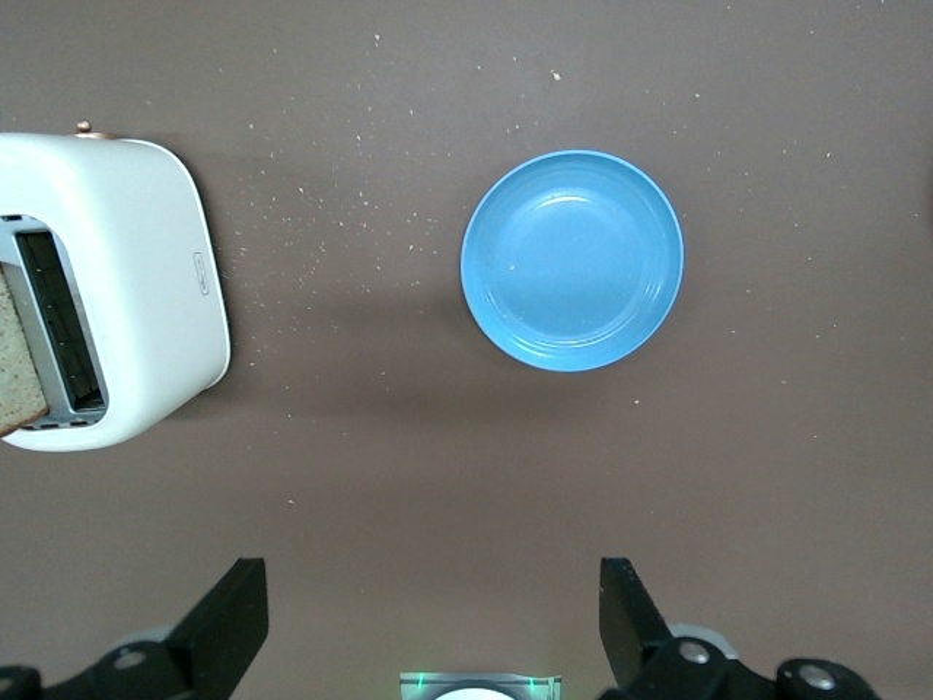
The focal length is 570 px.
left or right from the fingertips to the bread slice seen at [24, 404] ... left
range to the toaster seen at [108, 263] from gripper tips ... 342 mm
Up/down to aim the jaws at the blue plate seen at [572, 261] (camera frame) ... up
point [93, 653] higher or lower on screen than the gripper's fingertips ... lower
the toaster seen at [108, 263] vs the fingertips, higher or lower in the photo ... higher
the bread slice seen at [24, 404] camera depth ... 385 mm
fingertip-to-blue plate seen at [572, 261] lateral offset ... 102 mm right
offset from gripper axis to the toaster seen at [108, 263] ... 235 mm left, 106 mm up
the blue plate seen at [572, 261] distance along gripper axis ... 367 mm
